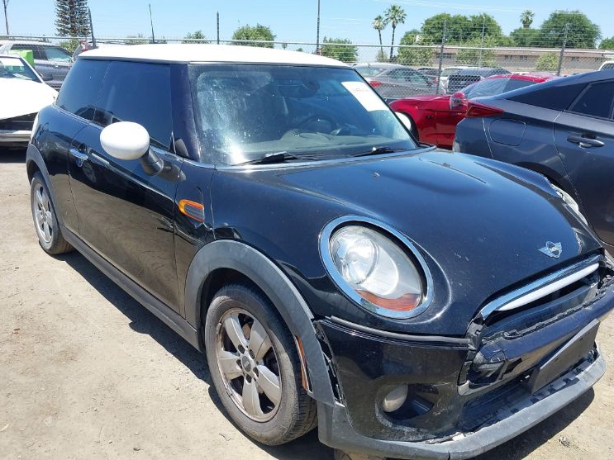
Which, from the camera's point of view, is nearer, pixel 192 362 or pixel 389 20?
pixel 192 362

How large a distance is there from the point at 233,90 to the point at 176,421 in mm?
1681

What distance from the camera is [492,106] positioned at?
465 centimetres

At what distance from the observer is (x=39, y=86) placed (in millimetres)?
8457

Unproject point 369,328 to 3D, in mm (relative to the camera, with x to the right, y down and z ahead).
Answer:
(209, 328, 1794)

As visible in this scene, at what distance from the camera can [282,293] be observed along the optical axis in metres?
1.98

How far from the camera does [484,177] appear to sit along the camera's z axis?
108 inches

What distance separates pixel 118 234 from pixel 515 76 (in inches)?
376

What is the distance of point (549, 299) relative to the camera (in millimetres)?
2165

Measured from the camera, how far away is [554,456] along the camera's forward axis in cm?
238

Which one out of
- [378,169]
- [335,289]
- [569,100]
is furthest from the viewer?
[569,100]

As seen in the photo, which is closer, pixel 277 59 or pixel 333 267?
pixel 333 267

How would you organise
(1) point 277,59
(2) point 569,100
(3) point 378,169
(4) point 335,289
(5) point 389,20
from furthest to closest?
1. (5) point 389,20
2. (2) point 569,100
3. (1) point 277,59
4. (3) point 378,169
5. (4) point 335,289

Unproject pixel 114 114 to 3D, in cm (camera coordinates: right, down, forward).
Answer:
(-119, -71, 332)

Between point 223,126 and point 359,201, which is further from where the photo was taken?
point 223,126

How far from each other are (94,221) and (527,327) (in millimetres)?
2636

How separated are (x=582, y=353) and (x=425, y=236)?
972mm

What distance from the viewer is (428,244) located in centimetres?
203

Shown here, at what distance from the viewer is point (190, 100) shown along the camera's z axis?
106 inches

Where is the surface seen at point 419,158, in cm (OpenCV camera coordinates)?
(62, -40, 298)

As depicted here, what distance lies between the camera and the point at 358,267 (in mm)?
1946

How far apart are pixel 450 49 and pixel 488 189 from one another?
1488cm

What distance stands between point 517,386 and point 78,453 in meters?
1.88
